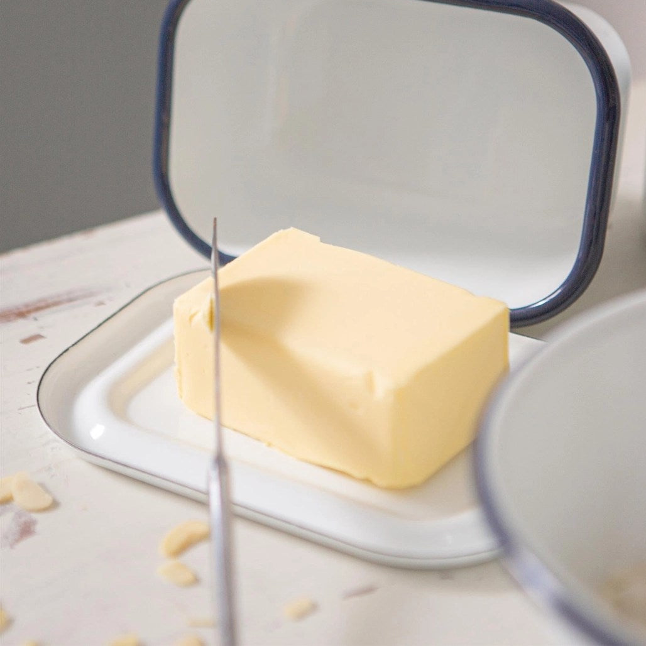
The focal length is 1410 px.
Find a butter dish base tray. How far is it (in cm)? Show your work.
Location: (264, 480)
Opposite edges: (48, 368), (496, 552)
Apparent size = sqrt((496 - 48)^2 + (552 - 368)^2) = 484 px
True size ≈ 16.1 cm
Depth = focal length * true size / apparent size = 1410 * 16.1 / 484 = 46.9 cm
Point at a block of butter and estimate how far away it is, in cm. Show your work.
Location: (344, 358)
Opposite edges: (176, 320), (487, 390)
Apparent size = sqrt((487 - 176)^2 + (390 - 320)^2) = 319 px
True size ≈ 10.6 cm
Depth = focal length * true size / apparent size = 1410 * 10.6 / 319 = 46.9 cm
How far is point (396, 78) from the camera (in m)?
0.68
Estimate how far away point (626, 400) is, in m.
0.39
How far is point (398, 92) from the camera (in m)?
0.68
